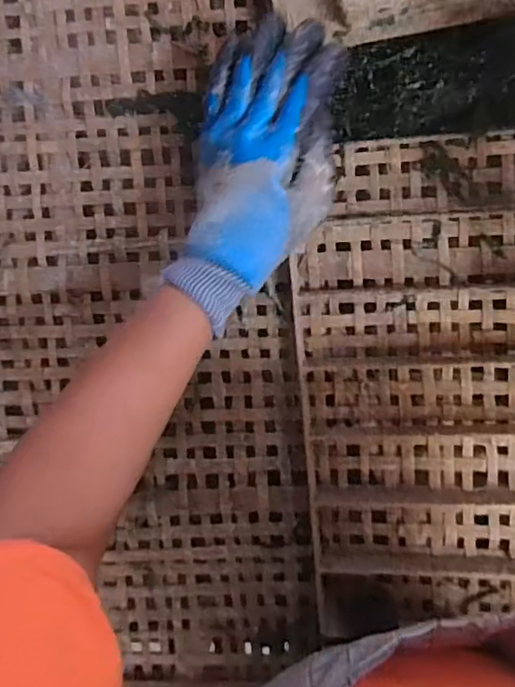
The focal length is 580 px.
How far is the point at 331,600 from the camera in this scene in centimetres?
57.4

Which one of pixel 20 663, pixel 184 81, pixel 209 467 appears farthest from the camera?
pixel 209 467

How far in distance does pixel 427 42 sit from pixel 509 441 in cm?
32.7

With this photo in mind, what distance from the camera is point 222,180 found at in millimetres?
364

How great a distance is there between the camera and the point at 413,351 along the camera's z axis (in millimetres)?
486

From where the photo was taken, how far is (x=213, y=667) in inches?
23.97

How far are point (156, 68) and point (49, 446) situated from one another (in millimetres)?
303

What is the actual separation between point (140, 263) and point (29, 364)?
137 millimetres

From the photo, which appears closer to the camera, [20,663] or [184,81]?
[20,663]

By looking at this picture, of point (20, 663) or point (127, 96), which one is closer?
point (20, 663)

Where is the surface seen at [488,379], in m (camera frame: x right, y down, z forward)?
(0.191, 0.023, 0.481)

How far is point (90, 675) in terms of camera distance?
284mm

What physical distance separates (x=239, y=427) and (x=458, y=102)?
1.068 ft

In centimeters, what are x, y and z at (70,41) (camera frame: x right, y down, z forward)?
(-15.7, -25.7, 45.3)

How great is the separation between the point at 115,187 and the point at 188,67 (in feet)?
0.391

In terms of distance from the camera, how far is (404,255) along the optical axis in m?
0.462

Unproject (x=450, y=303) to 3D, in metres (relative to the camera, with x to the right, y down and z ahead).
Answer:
(0.158, -0.038, 0.466)

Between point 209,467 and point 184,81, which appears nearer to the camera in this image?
point 184,81

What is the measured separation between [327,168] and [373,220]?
0.327ft

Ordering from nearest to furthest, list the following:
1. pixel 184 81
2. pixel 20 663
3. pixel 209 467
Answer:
pixel 20 663 < pixel 184 81 < pixel 209 467

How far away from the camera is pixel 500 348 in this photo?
1.545 feet

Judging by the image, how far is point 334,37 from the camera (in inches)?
15.33

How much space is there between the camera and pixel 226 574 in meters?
0.574
